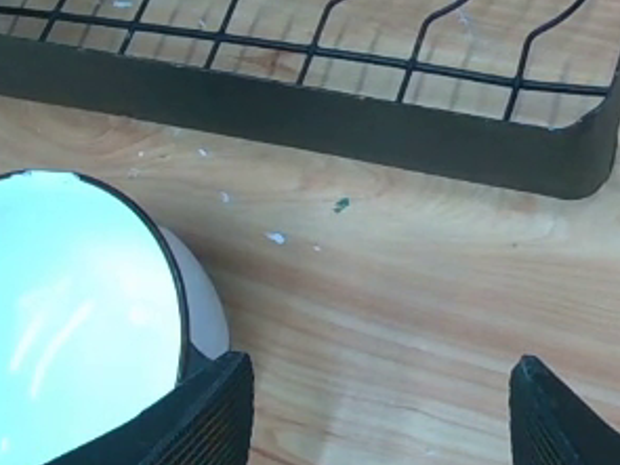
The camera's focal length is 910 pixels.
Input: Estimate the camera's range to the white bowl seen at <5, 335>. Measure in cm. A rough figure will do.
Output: I'd estimate 30 centimetres.
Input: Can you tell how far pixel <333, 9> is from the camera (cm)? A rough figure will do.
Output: 33 centimetres, roughly.
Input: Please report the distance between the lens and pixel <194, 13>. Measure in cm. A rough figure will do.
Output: It's 35 centimetres away.
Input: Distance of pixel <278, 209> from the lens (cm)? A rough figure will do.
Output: Estimated at 32 centimetres.
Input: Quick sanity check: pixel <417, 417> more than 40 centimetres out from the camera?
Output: no
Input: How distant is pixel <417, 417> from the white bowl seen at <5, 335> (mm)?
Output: Close to 136 millimetres.
